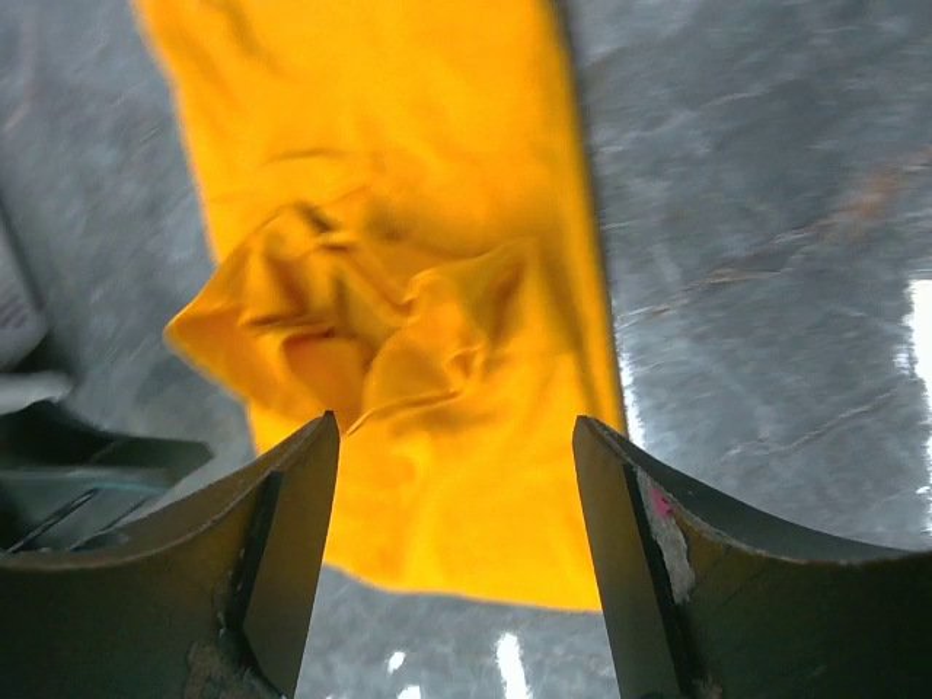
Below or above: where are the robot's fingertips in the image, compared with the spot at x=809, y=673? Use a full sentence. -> In the image, the robot's fingertips are above the spot at x=809, y=673.
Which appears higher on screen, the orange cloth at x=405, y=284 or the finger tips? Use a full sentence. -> The orange cloth at x=405, y=284 is higher in the picture.
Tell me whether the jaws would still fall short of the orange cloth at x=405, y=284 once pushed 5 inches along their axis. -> Nope
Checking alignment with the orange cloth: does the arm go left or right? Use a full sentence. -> Horizontally, the orange cloth is offset from the gripper to the left.
